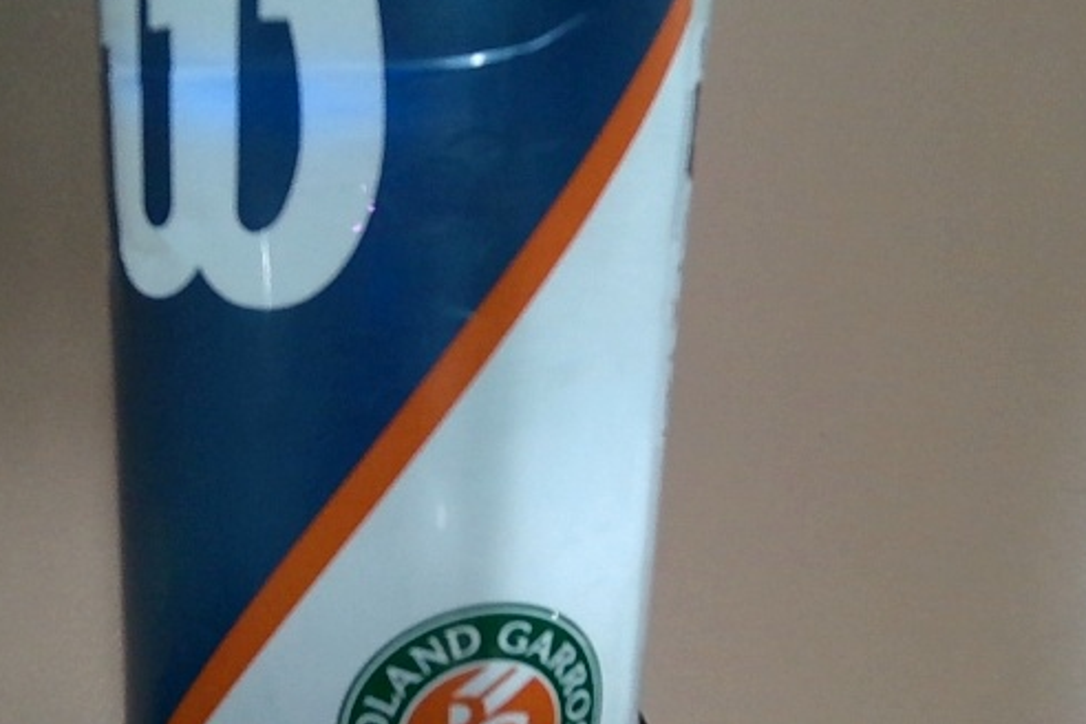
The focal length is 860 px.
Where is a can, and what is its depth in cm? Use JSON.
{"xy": [402, 100], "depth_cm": 7.7}
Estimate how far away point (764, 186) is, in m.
0.29
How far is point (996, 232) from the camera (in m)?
0.31
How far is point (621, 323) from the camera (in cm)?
8.8
